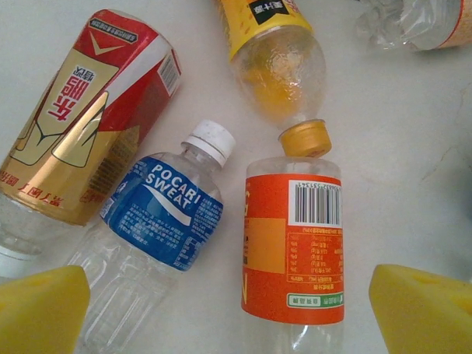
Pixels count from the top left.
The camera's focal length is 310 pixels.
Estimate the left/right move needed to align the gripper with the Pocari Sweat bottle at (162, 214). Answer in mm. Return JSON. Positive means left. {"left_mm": 35}
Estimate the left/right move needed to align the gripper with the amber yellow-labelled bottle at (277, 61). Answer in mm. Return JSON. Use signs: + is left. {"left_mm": -32}
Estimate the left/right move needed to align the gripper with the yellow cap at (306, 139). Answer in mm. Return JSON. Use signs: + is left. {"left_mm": -50}
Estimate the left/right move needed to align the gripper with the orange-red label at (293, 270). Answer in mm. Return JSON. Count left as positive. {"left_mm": -34}
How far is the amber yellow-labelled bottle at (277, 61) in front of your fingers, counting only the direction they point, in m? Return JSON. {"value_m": 0.136}
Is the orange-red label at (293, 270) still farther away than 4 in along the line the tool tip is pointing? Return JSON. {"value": false}
